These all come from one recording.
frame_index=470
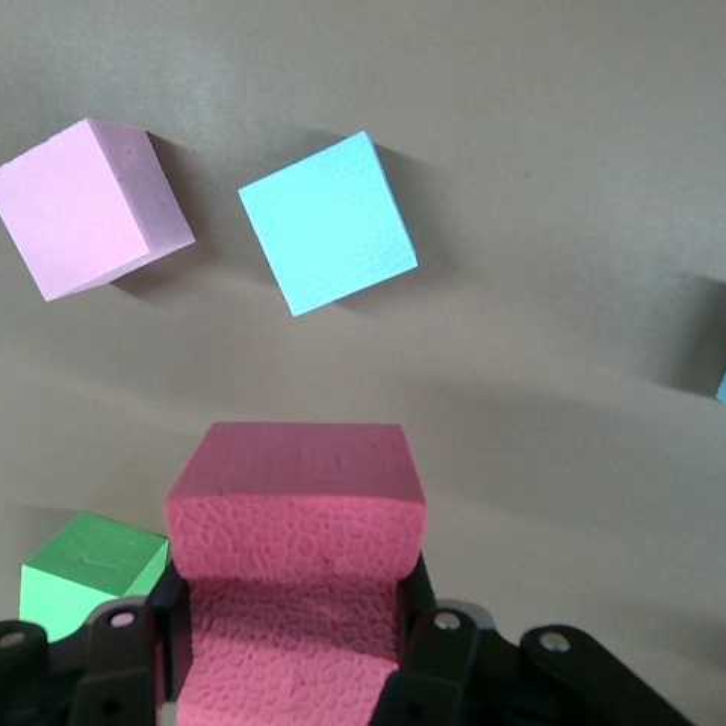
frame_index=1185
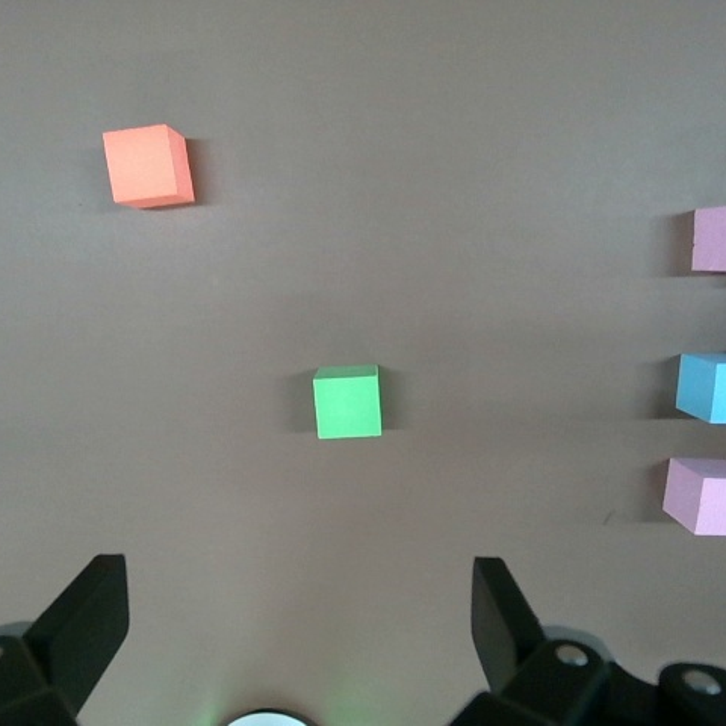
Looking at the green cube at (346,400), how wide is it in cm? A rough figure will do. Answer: 6
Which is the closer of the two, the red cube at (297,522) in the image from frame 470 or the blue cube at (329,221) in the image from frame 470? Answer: red cube
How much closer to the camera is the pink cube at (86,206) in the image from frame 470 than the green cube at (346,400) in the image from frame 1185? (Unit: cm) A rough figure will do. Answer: 30
